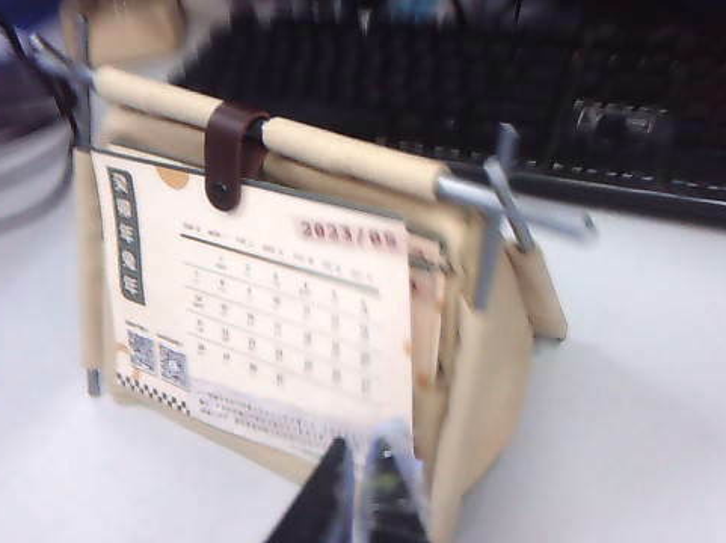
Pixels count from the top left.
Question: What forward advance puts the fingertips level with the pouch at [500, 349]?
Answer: approximately 4.3 in

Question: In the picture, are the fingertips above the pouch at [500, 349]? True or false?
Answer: false

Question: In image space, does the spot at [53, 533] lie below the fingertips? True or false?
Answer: true

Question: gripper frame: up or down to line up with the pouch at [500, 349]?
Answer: down

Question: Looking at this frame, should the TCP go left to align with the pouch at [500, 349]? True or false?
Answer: false

